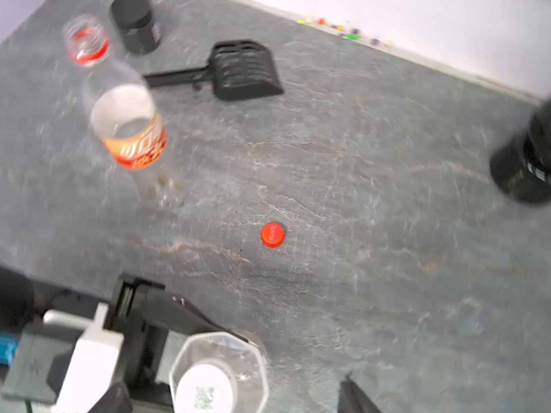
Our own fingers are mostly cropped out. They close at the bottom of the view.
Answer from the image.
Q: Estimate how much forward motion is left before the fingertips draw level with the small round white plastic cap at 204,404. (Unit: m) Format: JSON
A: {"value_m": 0.040}
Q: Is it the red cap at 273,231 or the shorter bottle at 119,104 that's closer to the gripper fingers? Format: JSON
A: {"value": "shorter bottle"}
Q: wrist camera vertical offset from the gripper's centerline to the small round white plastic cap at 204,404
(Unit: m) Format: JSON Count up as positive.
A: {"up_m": -0.057}
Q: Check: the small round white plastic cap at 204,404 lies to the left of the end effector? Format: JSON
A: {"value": true}
